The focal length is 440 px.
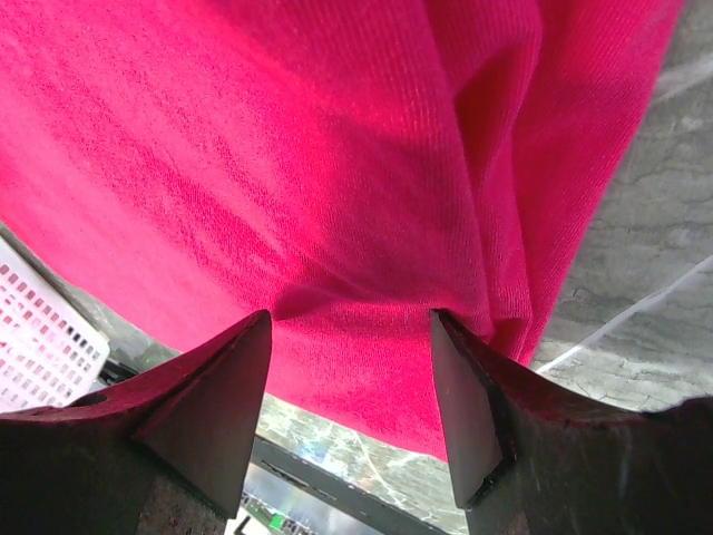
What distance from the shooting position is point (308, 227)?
119mm

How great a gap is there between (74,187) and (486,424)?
0.535ft

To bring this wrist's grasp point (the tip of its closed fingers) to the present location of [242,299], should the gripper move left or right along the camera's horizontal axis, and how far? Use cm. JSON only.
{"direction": "left", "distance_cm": 4.0}

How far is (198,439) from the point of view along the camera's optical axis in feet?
0.28

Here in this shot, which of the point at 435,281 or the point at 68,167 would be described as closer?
the point at 435,281

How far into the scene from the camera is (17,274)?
360mm

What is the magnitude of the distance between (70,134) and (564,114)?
0.14 m

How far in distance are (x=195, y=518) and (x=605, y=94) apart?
0.361 feet

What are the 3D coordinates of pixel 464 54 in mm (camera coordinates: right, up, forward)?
(17, 37, 77)

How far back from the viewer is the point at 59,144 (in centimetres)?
14.4

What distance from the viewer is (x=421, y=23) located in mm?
74

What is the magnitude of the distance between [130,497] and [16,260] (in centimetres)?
39.0

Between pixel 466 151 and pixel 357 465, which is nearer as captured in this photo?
pixel 466 151

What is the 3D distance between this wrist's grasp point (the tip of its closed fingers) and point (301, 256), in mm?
32

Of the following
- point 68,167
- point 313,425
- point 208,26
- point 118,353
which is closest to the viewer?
point 208,26

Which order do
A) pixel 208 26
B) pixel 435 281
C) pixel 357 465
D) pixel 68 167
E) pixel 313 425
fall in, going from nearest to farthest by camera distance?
pixel 208 26 < pixel 435 281 < pixel 68 167 < pixel 313 425 < pixel 357 465

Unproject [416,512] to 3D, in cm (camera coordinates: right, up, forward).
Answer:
(4.3, -20.8, 36.7)

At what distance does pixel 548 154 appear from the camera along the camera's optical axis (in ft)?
0.28

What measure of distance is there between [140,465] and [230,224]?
84mm

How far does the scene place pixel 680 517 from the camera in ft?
0.12

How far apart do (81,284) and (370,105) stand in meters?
0.21

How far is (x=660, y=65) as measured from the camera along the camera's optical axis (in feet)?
0.24

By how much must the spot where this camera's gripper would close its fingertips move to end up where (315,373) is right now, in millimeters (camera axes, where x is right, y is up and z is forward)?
(-14, -24, 24)

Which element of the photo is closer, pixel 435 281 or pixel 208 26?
pixel 208 26

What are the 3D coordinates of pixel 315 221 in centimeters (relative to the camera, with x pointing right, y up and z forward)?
(-1.3, 1.2, 11.6)

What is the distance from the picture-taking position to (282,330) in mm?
161

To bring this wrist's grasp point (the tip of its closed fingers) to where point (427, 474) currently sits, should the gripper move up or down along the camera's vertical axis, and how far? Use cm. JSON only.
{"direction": "down", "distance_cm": 11.7}
